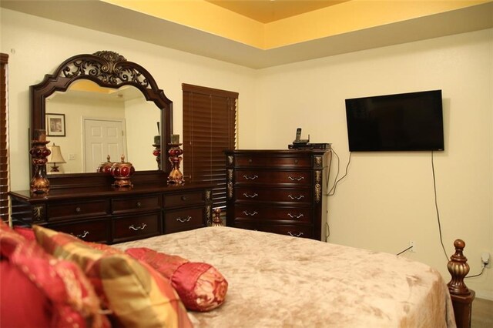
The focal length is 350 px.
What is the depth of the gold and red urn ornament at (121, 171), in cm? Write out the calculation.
Edges: (122, 155), (122, 188)
Real size ~ 30.1 cm
Size in the image = 188 - 155 = 33 px
Distance = focal length * real size / size in the image = 350 * 30.1 / 33 = 319.2 cm
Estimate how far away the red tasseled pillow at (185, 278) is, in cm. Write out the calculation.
Edges: (141, 247), (210, 310)
Real size ~ 32.7 cm
Size in the image = sqrt((210 - 141)**2 + (310 - 247)**2) = 93 px
Distance = focal length * real size / size in the image = 350 * 32.7 / 93 = 123.1 cm
